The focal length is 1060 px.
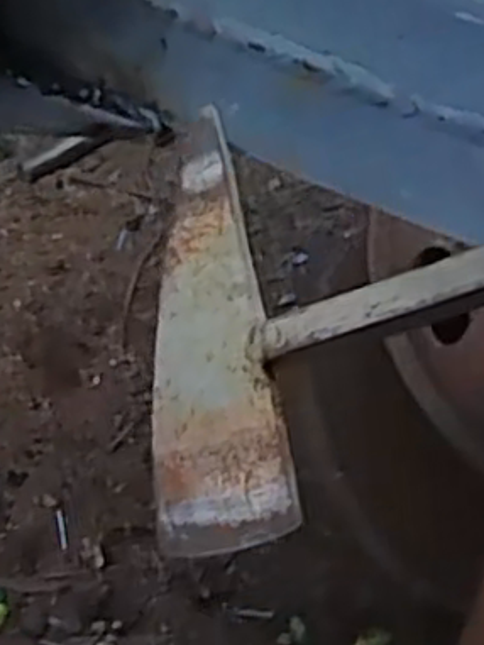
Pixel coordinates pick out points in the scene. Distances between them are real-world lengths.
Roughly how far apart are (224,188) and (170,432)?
8.7cm

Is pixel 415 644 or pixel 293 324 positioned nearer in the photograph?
pixel 293 324

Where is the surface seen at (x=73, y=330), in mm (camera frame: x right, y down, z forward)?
(-171, 9, 1072)

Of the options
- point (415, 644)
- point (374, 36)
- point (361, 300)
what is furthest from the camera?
point (415, 644)

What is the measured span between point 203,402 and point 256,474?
33 mm

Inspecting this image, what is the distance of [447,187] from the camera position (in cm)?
46.7

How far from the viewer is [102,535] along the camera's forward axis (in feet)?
3.208

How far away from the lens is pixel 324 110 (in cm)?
46.9

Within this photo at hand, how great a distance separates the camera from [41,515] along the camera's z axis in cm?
98.4

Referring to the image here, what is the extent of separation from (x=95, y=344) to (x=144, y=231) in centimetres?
13.5

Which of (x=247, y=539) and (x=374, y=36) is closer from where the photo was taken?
(x=247, y=539)

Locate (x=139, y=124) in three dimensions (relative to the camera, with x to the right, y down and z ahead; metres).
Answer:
(-0.047, -0.089, 0.493)

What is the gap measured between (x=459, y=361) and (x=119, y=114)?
39.1 centimetres

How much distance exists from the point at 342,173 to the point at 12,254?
0.684 metres

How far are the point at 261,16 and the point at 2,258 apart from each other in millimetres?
692

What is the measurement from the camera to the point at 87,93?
495 mm

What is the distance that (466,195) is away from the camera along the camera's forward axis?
0.466 meters

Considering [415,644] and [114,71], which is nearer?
[114,71]

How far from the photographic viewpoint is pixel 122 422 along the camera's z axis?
1.029 meters

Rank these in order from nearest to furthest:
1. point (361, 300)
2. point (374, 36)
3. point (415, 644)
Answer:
1. point (361, 300)
2. point (374, 36)
3. point (415, 644)

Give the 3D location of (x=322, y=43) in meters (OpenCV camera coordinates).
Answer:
(0.033, -0.115, 0.460)

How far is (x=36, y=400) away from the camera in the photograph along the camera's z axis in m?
1.037

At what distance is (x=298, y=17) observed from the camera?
18.02 inches
